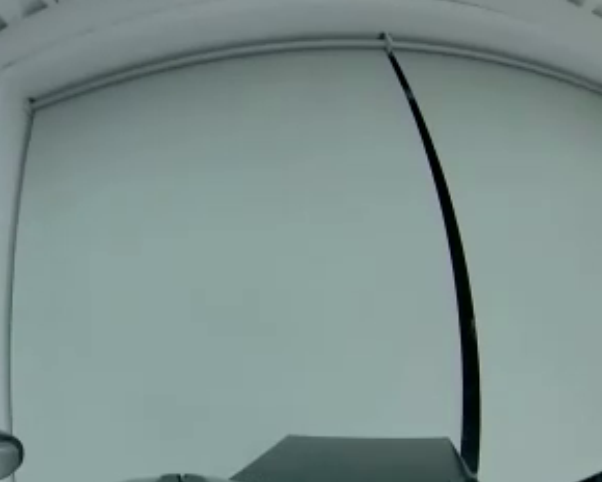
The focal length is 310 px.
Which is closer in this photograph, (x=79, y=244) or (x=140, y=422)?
(x=140, y=422)

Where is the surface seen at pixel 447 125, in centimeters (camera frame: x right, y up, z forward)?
(63.7, 49.9, 140.9)

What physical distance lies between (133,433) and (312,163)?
1.185 metres

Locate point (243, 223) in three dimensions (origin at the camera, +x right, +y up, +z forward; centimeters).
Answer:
(-19.7, 6.6, 112.7)

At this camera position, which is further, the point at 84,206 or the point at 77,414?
the point at 84,206

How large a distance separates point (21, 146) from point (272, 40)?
126.9cm

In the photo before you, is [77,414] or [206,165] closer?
[77,414]

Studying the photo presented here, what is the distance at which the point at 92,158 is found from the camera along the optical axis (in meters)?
1.145

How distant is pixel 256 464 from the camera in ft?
1.579

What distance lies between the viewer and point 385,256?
116.7 centimetres

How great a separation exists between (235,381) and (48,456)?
0.796 metres

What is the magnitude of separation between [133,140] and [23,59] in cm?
76.3

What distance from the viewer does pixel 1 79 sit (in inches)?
41.22

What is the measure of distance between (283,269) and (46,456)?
1146 millimetres

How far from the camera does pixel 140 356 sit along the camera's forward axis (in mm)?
906

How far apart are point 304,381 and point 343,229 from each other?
0.541m

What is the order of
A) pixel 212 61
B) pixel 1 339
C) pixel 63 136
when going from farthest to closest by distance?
pixel 212 61, pixel 63 136, pixel 1 339

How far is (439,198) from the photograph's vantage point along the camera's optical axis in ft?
4.223

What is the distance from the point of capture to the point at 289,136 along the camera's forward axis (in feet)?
4.207

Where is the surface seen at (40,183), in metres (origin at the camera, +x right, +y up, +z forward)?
(-1.087, 0.322, 1.076)

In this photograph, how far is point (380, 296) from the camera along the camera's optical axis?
3.660 feet

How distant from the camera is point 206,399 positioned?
0.898 meters

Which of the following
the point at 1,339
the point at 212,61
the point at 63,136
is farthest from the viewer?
the point at 212,61
